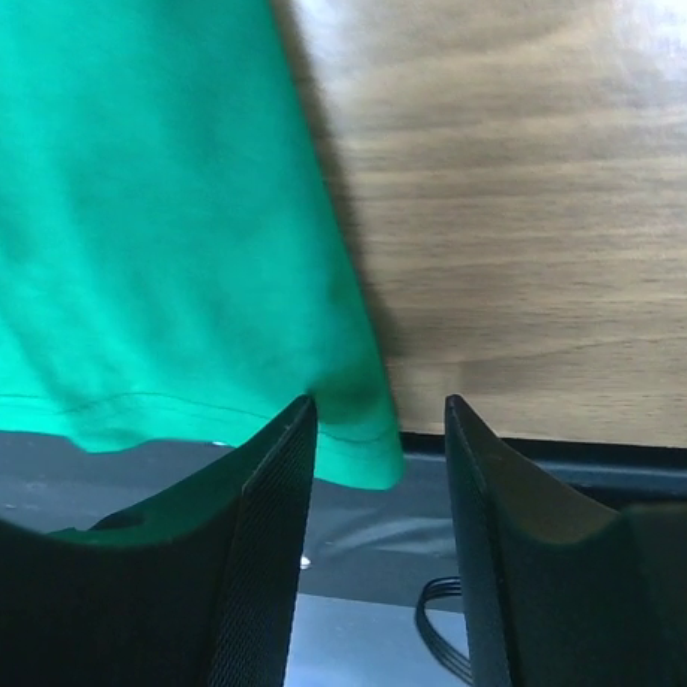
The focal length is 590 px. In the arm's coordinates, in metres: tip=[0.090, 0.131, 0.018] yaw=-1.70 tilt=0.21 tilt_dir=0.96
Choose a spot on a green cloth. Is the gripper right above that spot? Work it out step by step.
Green cloth: pixel (136, 275)
Going straight down, the gripper lands at: (379, 403)
Error right in the image ≈ -0.055 m
Error up in the image ≈ 0.035 m
Image right, in the arm's axes = (cos(yaw), sin(yaw)) = (cos(-1.70), sin(-1.70)) = (-0.129, -0.992)
Image up, in the arm's axes = (-sin(yaw), cos(yaw)) = (0.992, -0.129)
Move = error right · image right + error up · image up = -0.055 · (-0.129, -0.992) + 0.035 · (0.992, -0.129) = (0.042, 0.050) m
New position = tip + move = (0.090, 0.131) + (0.042, 0.050) = (0.132, 0.181) m
Distance to move = √(0.042² + 0.050²) = 0.065 m
Lined up (within 0.02 m)? 0.065 ≥ 0.02, so no
